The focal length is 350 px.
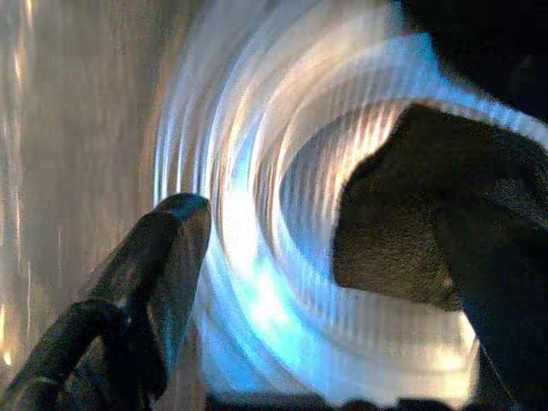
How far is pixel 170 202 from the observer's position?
8.8 cm

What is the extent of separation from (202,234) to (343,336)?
38.5 centimetres

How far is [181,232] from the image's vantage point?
0.073m

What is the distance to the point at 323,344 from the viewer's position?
1.417 feet

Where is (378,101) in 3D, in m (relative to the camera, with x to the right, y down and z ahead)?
(0.114, -0.110, 0.379)

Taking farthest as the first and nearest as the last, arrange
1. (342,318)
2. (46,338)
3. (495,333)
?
(342,318)
(495,333)
(46,338)

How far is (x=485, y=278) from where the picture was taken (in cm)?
8.0

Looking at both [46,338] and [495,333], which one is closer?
[46,338]

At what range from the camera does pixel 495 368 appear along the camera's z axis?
0.075 metres

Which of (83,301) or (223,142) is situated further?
(223,142)

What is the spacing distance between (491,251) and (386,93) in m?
0.330

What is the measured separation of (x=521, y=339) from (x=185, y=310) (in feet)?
0.228

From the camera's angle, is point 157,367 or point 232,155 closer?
point 157,367

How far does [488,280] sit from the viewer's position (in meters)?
0.078

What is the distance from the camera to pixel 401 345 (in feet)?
1.345

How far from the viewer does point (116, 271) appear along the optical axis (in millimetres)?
61

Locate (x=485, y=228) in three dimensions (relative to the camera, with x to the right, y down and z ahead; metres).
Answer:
(0.051, 0.006, 0.083)

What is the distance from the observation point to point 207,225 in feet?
0.327

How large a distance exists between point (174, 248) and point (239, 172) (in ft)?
1.206

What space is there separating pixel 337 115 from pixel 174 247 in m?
0.373

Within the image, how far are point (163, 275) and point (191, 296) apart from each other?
1.9 cm

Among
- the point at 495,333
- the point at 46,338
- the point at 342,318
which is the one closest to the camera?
the point at 46,338

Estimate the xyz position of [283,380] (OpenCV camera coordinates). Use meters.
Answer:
(0.012, 0.225, 0.432)
